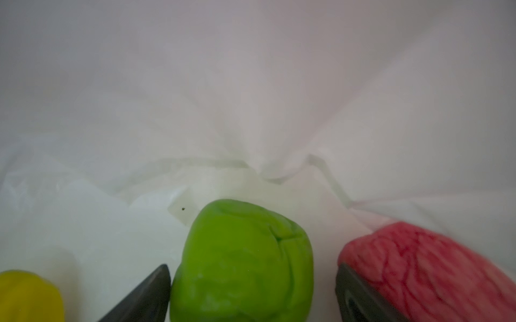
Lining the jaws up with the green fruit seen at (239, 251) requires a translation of 0.5 cm to the left and 1.9 cm up.
